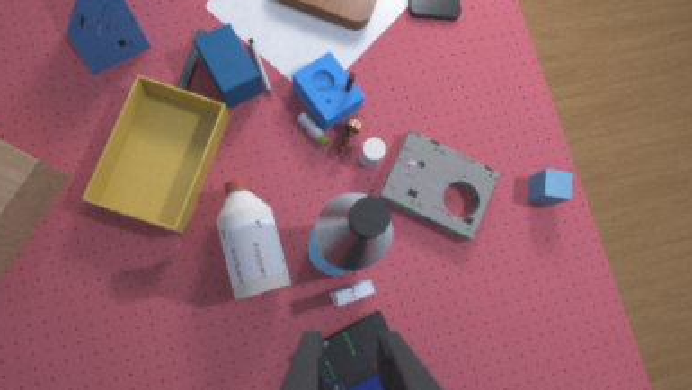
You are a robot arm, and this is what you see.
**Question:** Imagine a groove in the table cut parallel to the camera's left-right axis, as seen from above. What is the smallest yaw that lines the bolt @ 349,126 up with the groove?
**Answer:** 66°.

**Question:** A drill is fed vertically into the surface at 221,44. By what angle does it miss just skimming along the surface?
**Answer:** 90°.

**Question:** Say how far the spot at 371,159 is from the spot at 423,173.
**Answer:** 0.073 metres.

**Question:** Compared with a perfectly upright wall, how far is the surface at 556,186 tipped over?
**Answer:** 89°.

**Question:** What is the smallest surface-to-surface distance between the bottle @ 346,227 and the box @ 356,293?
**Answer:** 0.016 metres.

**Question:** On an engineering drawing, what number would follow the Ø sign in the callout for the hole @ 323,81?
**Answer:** 0.030 metres.

